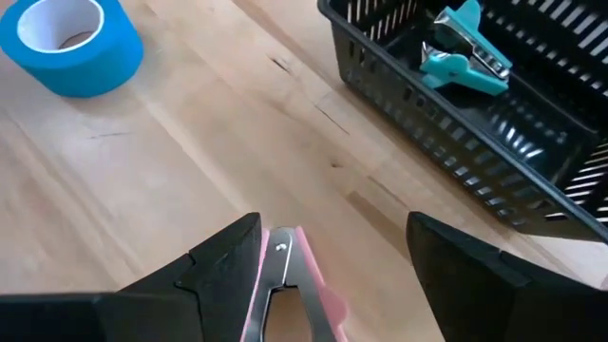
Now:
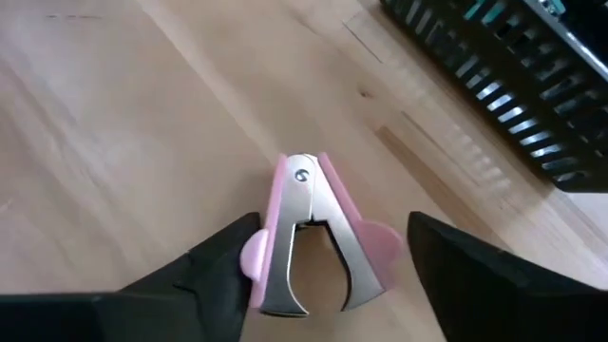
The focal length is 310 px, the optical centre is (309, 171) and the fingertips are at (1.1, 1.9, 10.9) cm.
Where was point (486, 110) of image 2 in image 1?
[444, 165]
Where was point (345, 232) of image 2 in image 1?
[311, 295]
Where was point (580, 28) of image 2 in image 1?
[540, 82]
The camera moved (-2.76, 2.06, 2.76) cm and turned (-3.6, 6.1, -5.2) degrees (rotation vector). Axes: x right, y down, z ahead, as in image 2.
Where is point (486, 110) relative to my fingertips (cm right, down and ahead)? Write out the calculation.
Match in image 1: (444, 165)
Lens distortion: small
With the camera's turn undone = (444, 165) rotated by (3.6, -6.1, 5.2) degrees = (407, 156)
Parallax in x = 407 - 486 = -79 px
Pixels from centre = 407 - 309 = 98 px
Depth = (focal length * move right - pixels from centre * move ahead) / parallax = (310 * (-2.76) - 98 * 2.76) / (-79) = (-855.6 - 270.48) / (-79) = -1126.08 / (-79) = 14.3 cm
Right of the camera = (x - centre x) * depth / focal length = (486 - 309) * 14.3 / 310 = 8.2 cm
Down from the camera = (y - centre y) * depth / focal length = (110 - 171) * 14.3 / 310 = -2.8 cm
Offset = (right, down, depth) - fingertips = (8.2, -2.8, 14.3) - (1.1, 1.9, 10.9) = (7.1, -4.7, 3.4) cm
Between the fingers? no
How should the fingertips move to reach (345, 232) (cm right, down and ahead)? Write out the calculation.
Match in image 1: (311, 295)
Lens distortion: small
With the camera's turn undone = (311, 295) rotated by (3.6, -6.1, 5.2) degrees = (268, 272)
Parallax in x = 268 - 345 = -77 px
Pixels from centre = 268 - 309 = -41 px
Depth = (focal length * move right - pixels from centre * move ahead) / parallax = (310 * (-2.76) - (-41) * 2.76) / (-77) = (-855.6 - (-113.16)) / (-77) = -742.44 / (-77) = 9.6 cm
Right of the camera = (x - centre x) * depth / focal length = (345 - 309) * 9.6 / 310 = 1.1 cm
Down from the camera = (y - centre y) * depth / focal length = (232 - 171) * 9.6 / 310 = 1.9 cm
Offset = (right, down, depth) - fingertips = (1.1, 1.9, 9.6) - (1.1, 1.9, 10.9) = (0.0, 0.0, -1.3) cm
Between the fingers? yes
